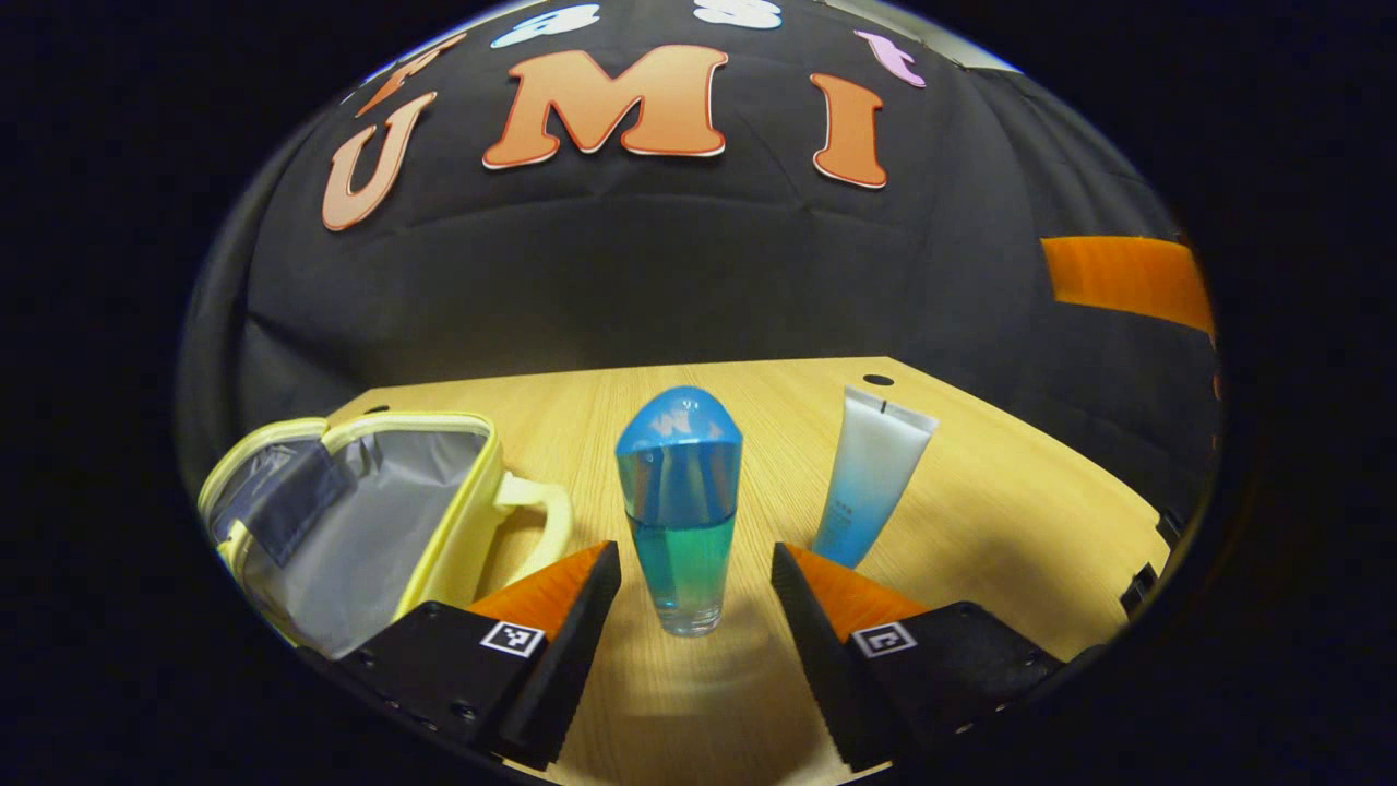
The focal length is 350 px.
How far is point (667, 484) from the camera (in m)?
0.094
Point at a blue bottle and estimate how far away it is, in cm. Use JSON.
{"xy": [679, 491], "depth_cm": 9.5}
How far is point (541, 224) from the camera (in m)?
0.444
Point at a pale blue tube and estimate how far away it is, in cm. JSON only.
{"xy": [869, 476], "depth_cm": 14.7}
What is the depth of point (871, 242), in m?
0.544
